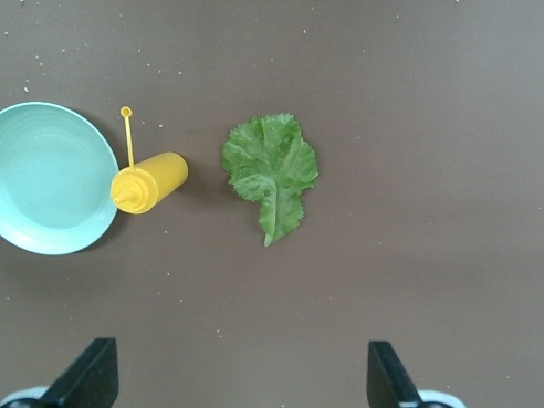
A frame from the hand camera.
**Question:** In terms of distance to the camera, which is greater: the spot at (x=219, y=309) or the spot at (x=497, y=81)?
**Answer:** I'd go with the spot at (x=219, y=309).

**Question:** Is the spot at (x=312, y=378) or the spot at (x=127, y=83) the nearer one?
**Answer:** I'd say the spot at (x=127, y=83).

**Question:** Please tell me the depth of the spot at (x=330, y=165) as seen from the camera. Measure in meters.
**Answer:** Close to 0.551 metres.

**Question:** The spot at (x=303, y=280) from the spot at (x=127, y=83), distance (meters)?
**Answer:** 0.345 metres or so.

**Question:** Say the depth of the spot at (x=196, y=249). Measure in meters.
**Answer:** Approximately 0.583 metres.

**Question:** distance camera the spot at (x=303, y=280)
Measure in meters.
**Answer:** Maybe 0.587 metres.

